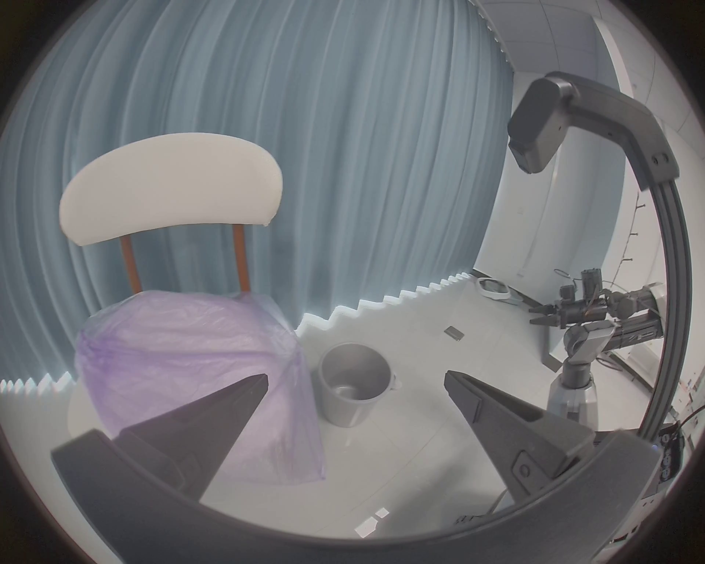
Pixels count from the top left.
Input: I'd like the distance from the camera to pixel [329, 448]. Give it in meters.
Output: 0.488 m.
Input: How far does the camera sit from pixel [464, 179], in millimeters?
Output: 1230 mm.
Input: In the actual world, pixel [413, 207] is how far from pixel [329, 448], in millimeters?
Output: 1228 mm.
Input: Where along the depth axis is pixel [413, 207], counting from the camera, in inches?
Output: 42.0 in.
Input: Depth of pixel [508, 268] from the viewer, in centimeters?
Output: 180.4 cm.
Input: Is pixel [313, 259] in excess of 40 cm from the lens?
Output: Yes.
